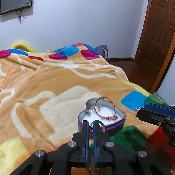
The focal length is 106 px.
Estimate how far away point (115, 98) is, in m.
0.307
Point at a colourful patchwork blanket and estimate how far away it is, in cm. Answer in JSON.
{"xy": [31, 98], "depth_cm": 26.4}
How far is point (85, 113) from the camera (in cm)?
23.2
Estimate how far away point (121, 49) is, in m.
1.811
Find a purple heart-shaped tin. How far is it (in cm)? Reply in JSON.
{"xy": [118, 122], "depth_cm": 20.2}
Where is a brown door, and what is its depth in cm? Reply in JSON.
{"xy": [163, 29], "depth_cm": 117.5}
